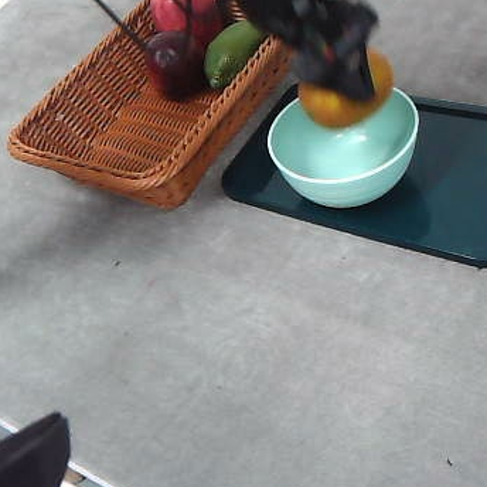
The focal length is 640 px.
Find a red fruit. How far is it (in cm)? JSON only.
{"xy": [173, 57], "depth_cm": 61.5}
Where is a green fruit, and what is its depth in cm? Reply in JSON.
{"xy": [239, 40], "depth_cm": 61.0}
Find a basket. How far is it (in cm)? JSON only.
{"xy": [104, 128], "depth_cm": 65.4}
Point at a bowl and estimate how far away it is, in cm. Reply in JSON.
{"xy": [337, 167], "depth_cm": 54.4}
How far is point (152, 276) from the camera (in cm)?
53.3
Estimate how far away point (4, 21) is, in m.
0.868
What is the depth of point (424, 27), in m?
0.662
